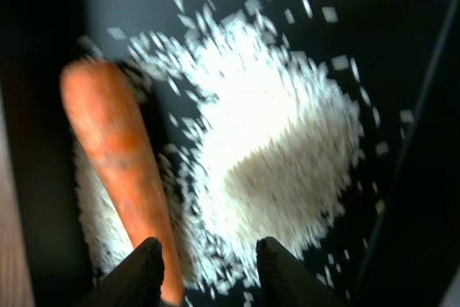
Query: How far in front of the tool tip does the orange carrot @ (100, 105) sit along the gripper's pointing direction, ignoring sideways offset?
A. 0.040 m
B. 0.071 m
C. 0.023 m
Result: A.
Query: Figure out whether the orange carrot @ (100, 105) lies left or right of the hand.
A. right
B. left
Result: B.
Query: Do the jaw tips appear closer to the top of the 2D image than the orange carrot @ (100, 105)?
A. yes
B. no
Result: B.
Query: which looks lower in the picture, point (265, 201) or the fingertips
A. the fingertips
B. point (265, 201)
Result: A.
